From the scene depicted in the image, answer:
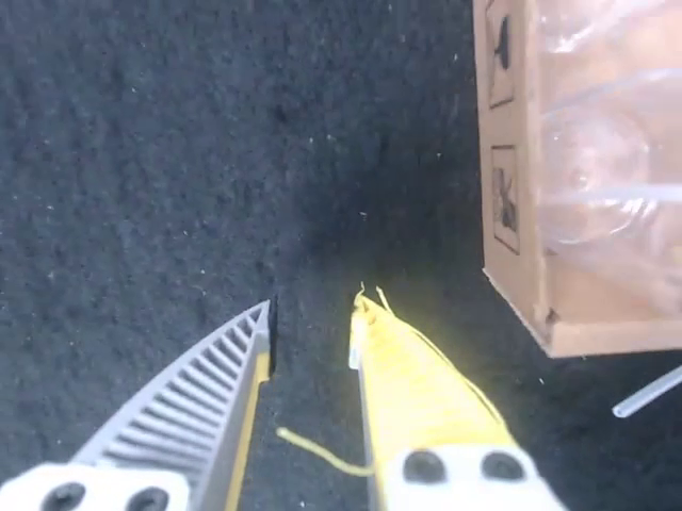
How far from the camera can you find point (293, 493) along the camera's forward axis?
0.529 feet

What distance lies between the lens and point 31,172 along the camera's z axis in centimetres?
15.5

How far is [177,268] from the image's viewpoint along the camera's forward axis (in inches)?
6.03

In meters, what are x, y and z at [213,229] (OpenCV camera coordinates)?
(-0.036, -0.006, 0.150)

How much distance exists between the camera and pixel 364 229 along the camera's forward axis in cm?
14.6

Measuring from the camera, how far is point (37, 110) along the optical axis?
152 mm

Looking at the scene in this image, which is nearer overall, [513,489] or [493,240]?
[513,489]

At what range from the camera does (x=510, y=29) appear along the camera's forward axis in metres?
0.10

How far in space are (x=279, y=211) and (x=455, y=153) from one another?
0.179 feet

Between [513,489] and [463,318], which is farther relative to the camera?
[463,318]

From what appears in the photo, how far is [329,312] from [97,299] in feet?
0.25

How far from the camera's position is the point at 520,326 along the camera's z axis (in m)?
0.15

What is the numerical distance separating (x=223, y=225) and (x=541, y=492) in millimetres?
110

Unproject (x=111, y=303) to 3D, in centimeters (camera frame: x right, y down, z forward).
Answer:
(-7.0, 1.8, 15.7)

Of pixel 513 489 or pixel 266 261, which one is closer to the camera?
pixel 513 489

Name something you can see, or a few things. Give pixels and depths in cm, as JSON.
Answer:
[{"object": "box", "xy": [512, 160], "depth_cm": 10.8}]

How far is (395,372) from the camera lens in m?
0.10

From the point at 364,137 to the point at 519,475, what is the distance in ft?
0.32
